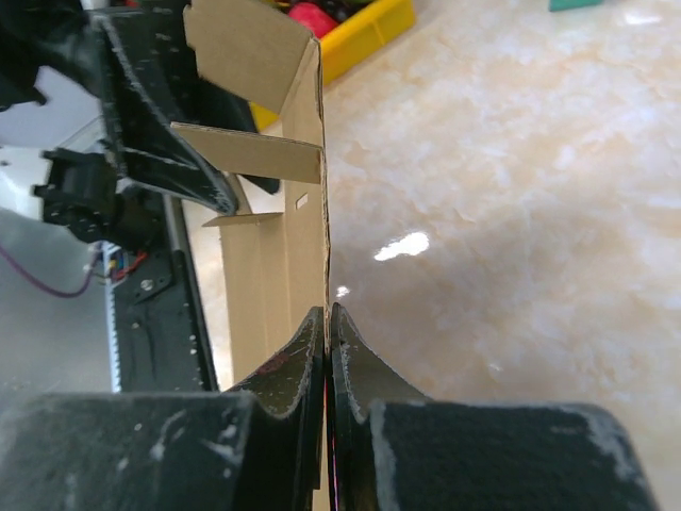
Between the spot at <527, 33> and the spot at <168, 48>, the one closer to the camera is the spot at <168, 48>.
The estimated depth of the spot at <49, 368> from the camera is 57 cm.
From where the picture was taken, the spot at <173, 56> is about 24 cm away.
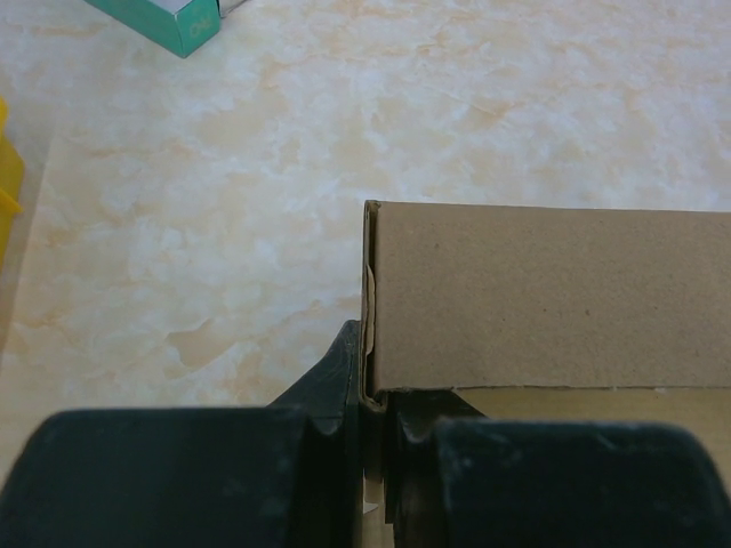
Between the spot at <218, 90> and the spot at <568, 372>, the one closer to the camera is the spot at <568, 372>.
The estimated depth of the spot at <300, 176> from the camera is 35 cm.
From where the picture was taken, the spot at <597, 355> is about 8 cm away.
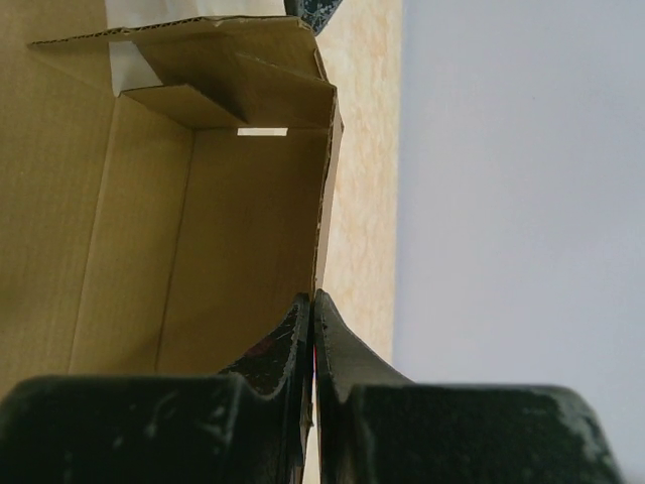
Between the spot at <349, 99> and the spot at <151, 389>, the one closer to the camera is the spot at <151, 389>.
The estimated depth of the spot at <181, 170> from the camera is 21 cm.
From where the picture was taken, the spot at <141, 235> is about 19 cm away.
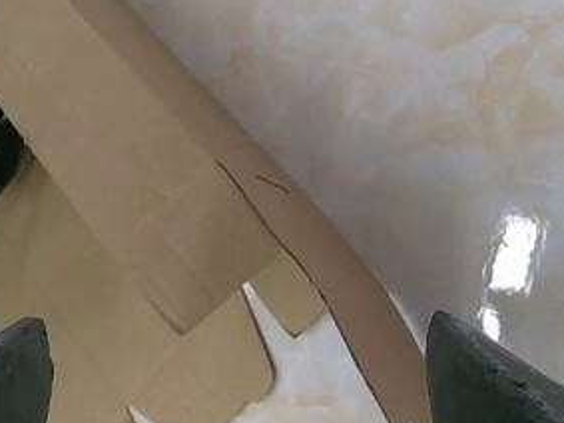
Between the spot at <323, 322> and the spot at <112, 112>, the one closer to the camera is the spot at <112, 112>.
The estimated depth of the spot at <6, 170> from the camera is 40 cm.
From where the picture was taken, the spot at <385, 50> is about 34 cm away.
